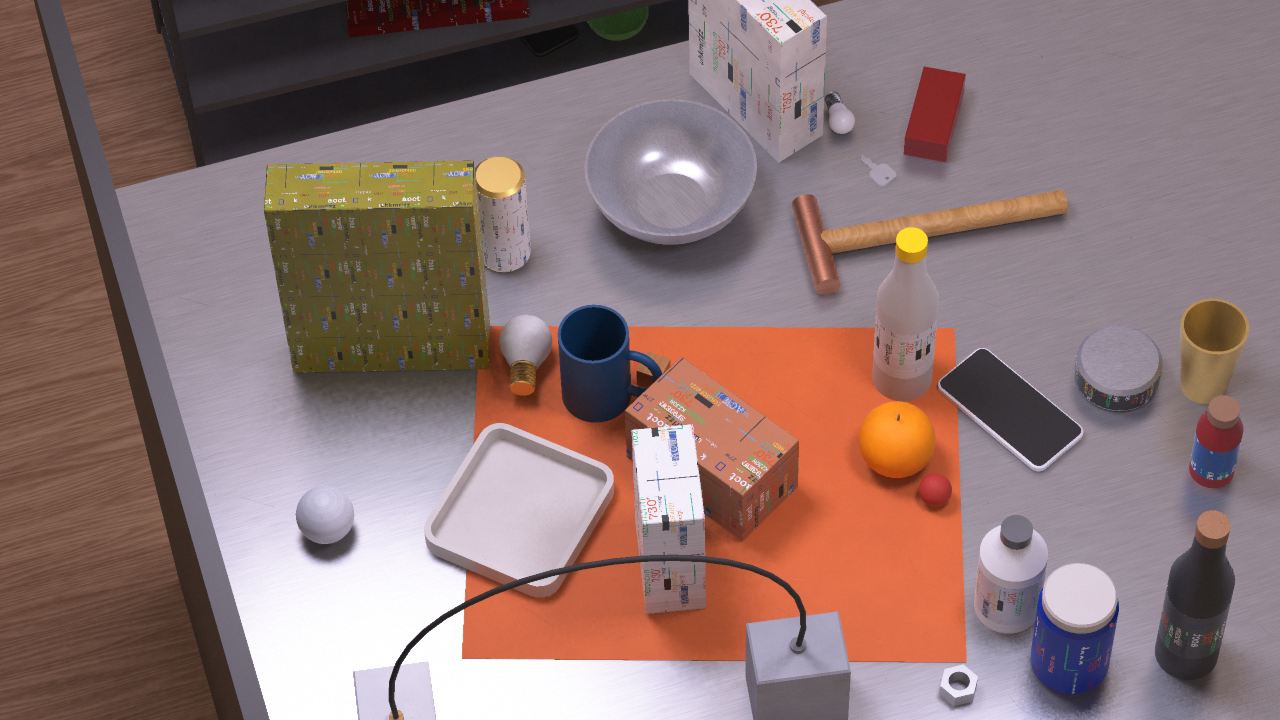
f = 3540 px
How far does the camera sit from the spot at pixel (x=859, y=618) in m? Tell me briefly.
In camera coordinates, the spot at pixel (x=859, y=618) has a depth of 3.39 m.

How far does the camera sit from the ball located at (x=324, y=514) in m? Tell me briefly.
In camera coordinates, the ball located at (x=324, y=514) has a depth of 3.41 m.

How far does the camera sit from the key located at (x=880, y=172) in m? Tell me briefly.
In camera coordinates, the key located at (x=880, y=172) has a depth of 3.69 m.

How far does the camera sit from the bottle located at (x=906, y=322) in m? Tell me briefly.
In camera coordinates, the bottle located at (x=906, y=322) has a depth of 3.42 m.

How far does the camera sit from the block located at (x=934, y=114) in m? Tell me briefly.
In camera coordinates, the block located at (x=934, y=114) has a depth of 3.70 m.

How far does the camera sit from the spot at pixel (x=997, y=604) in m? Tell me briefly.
In camera coordinates, the spot at pixel (x=997, y=604) has a depth of 3.34 m.

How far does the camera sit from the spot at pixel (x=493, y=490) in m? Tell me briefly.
The spot at pixel (x=493, y=490) has a depth from the camera of 3.48 m.

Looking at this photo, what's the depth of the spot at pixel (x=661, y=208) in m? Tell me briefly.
The spot at pixel (x=661, y=208) lies at roughly 3.67 m from the camera.

